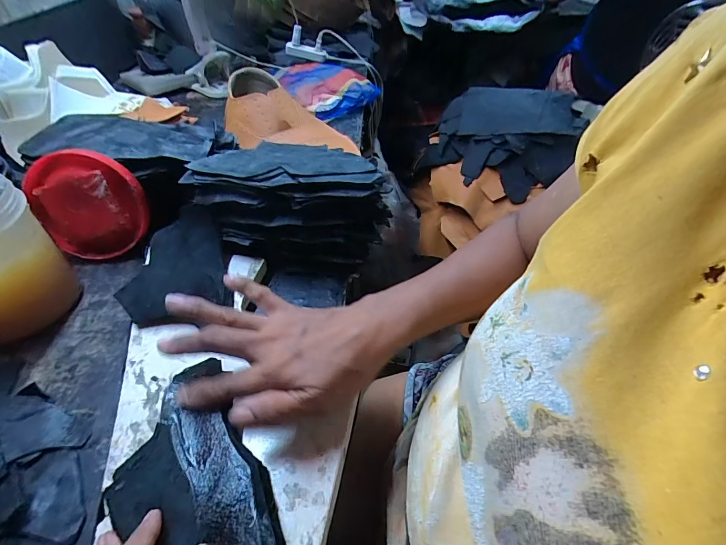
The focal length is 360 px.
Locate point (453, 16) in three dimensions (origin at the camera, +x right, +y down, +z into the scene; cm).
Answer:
(29.5, -83.0, 118.0)

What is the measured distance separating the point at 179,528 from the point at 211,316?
13.2 cm

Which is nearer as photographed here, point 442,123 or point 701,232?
point 701,232

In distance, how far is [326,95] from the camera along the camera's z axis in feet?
2.398

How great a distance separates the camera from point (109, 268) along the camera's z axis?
17.15 inches

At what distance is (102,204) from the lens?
40.8 cm

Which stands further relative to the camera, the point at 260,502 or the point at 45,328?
the point at 45,328

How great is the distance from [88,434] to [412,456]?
0.265 m

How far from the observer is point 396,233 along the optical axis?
1.370 m

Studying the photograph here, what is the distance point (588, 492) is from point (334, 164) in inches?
13.03

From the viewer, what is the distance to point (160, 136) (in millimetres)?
440

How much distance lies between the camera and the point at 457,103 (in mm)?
1035

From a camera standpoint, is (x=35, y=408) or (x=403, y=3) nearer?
(x=35, y=408)

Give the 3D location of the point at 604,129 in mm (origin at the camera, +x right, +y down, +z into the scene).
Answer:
(139, -82, 209)

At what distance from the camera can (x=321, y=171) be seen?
1.213ft

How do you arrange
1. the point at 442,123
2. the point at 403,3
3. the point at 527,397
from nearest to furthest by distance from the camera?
the point at 527,397 → the point at 442,123 → the point at 403,3

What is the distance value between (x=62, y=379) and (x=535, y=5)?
1675mm

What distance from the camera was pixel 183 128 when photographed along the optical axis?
0.445 metres

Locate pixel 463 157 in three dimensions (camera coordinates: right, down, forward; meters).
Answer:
(0.266, -0.303, 0.960)

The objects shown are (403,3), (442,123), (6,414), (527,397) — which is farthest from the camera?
(403,3)

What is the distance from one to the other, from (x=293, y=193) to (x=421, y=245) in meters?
0.845

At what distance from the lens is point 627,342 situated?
14.2cm

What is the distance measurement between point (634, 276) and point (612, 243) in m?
0.016
